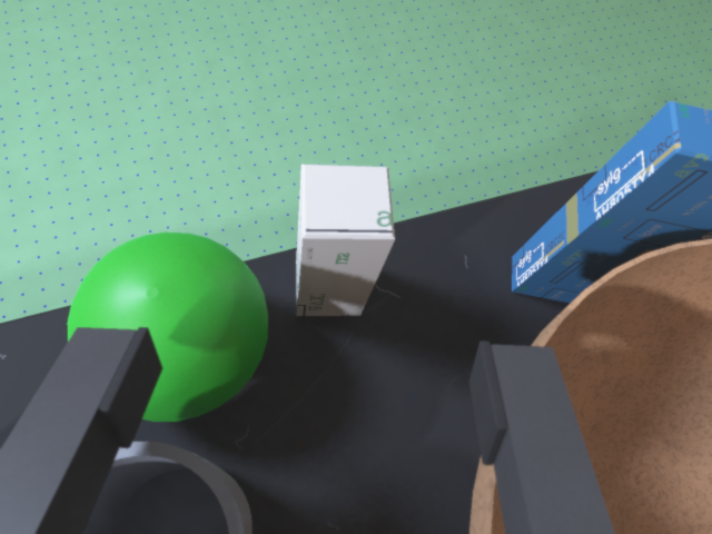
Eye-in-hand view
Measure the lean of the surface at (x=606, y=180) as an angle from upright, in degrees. roughly 0 deg
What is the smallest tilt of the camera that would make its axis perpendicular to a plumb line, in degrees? roughly 66 deg
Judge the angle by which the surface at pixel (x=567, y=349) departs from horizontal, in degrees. roughly 58 deg
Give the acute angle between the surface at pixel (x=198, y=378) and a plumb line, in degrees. roughly 38 deg
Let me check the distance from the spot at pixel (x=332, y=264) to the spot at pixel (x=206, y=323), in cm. roughly 3.8cm
